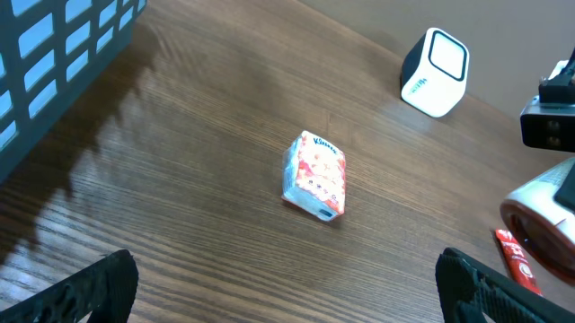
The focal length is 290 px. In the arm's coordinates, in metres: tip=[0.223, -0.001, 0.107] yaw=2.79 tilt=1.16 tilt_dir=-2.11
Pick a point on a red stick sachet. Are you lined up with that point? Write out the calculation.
Red stick sachet: at (517, 264)
Going straight down, the gripper lands: below the picture
Gap right in the picture ~ 0.346 m
Gap up in the picture ~ 0.084 m
Picture right, in the arm's axes = (cos(yaw), sin(yaw)) = (cos(2.79), sin(2.79)) = (-0.939, 0.344)
Picture up, in the arm's axes = (-sin(yaw), cos(yaw)) = (-0.344, -0.939)
Move = gap right * picture right + gap up * picture up = 0.346 * (-0.939, 0.344) + 0.084 * (-0.344, -0.939) = (-0.354, 0.040) m
Goal = tip + move = (0.223, -0.001) + (-0.354, 0.040) = (-0.131, 0.039) m
Distance to move = sqrt((-0.354)**2 + 0.040**2) = 0.356 m
Lined up (within 0.02 m)? 0.356 >= 0.02, so no
